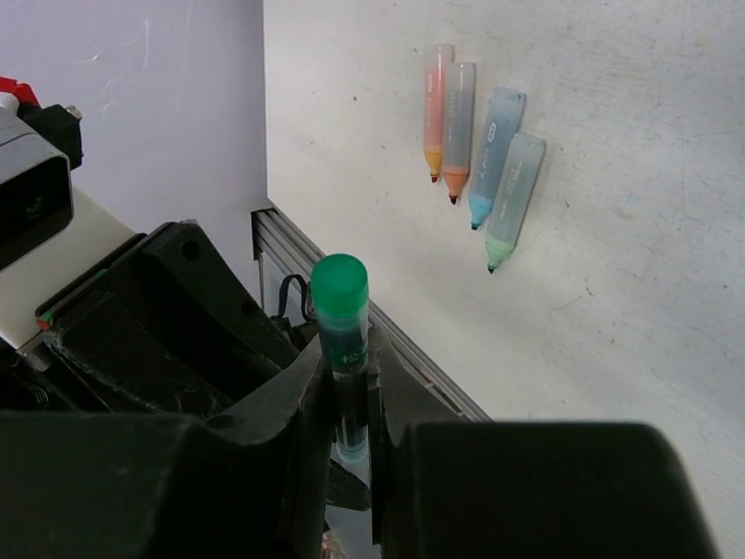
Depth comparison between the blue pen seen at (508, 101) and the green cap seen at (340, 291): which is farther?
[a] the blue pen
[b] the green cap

[a]

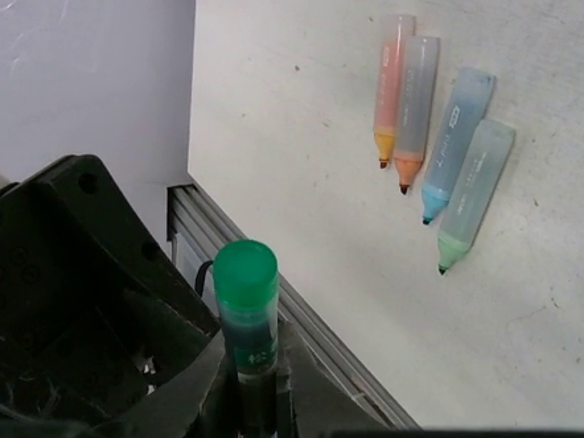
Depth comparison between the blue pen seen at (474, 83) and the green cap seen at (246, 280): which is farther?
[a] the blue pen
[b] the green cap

[a]

